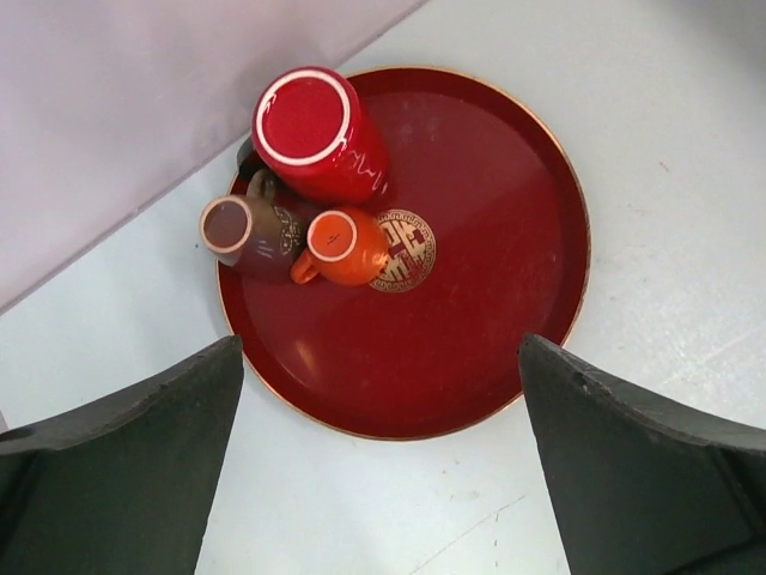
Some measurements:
Query: In this image, should the gripper shift left or right to widen the gap between itself and the round red tray located at 405,356?
Result: left
Query: To reach the round red tray located at 405,356, which vertical direction in the picture must the red mug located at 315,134 travel?
Result: down
Query: Gripper stays still; the red mug moves. Left or right in the image to align?
Result: right
